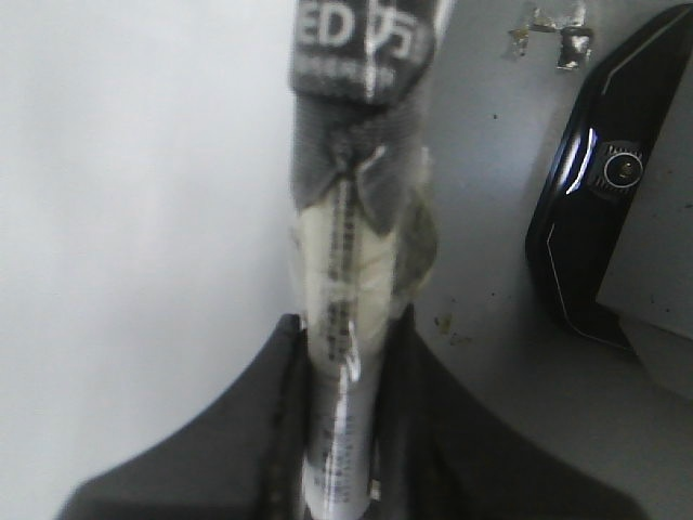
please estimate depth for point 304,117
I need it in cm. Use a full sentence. In this image, the depth of point 304,117 is roughly 8.1 cm.
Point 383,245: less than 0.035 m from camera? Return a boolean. false
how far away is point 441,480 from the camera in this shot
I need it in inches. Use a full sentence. The camera sees point 441,480 at a depth of 2.5 in.
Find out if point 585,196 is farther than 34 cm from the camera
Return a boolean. true
